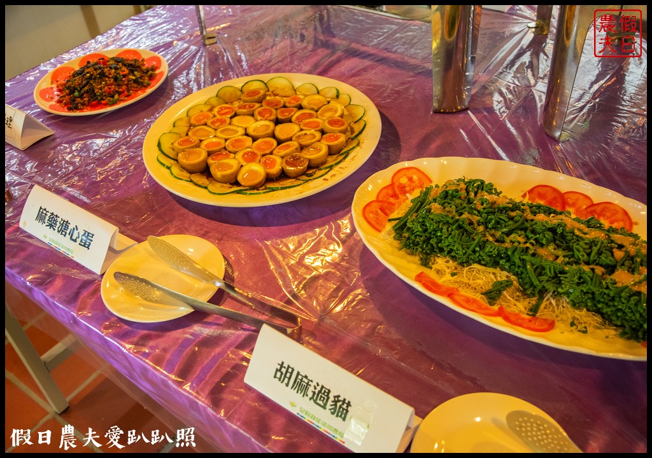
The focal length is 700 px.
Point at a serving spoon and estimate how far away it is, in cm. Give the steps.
Position in the image: (194, 303)
Endpoints: (113, 276), (300, 334)
Size in the image = sqrt((300 - 113)**2 + (334 - 276)**2) = 196 px
Real size ~ 23.9 cm
Depth = focal length * real size / size in the image = 700 * 23.9 / 196 = 85.4 cm
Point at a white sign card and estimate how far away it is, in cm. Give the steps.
Position in the image: (328, 396)
Endpoints: (253, 352), (409, 443)
Size in the image = sqrt((409 - 253)**2 + (443 - 352)**2) = 181 px
Real size ~ 18.6 cm
Depth = focal length * real size / size in the image = 700 * 18.6 / 181 = 71.9 cm
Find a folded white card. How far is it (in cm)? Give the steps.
Position in the image: (72, 230)
Endpoints: (25, 204), (118, 254)
Size in the image = sqrt((118 - 25)**2 + (254 - 204)**2) = 106 px
Real size ~ 14.4 cm
Depth = focal length * real size / size in the image = 700 * 14.4 / 106 = 95.1 cm
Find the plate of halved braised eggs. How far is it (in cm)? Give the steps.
Position in the image: (262, 139)
Endpoints: (142, 157), (379, 122)
Size in the image = sqrt((379 - 142)**2 + (157 - 122)**2) = 240 px
Real size ~ 37.6 cm
Depth = focal length * real size / size in the image = 700 * 37.6 / 240 = 109.7 cm
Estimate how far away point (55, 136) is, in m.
1.26
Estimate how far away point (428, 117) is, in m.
1.20
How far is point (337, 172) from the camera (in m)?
1.02
